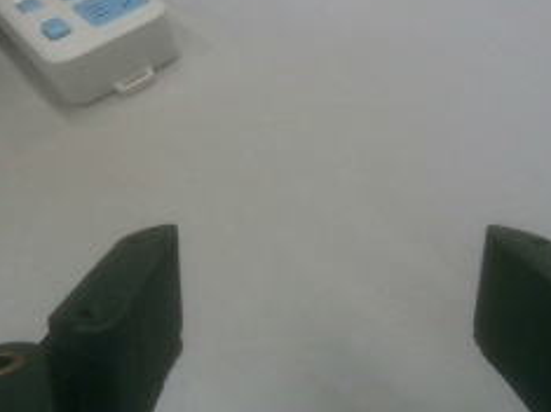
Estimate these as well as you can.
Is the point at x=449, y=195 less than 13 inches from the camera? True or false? true
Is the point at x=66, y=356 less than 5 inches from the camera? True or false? true
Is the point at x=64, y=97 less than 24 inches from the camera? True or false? true
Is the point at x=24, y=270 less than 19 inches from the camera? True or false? true
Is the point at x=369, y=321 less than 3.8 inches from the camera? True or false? false
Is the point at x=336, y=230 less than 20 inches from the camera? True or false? true
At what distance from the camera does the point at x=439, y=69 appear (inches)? 10.1
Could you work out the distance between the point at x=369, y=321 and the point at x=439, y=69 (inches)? 5.7
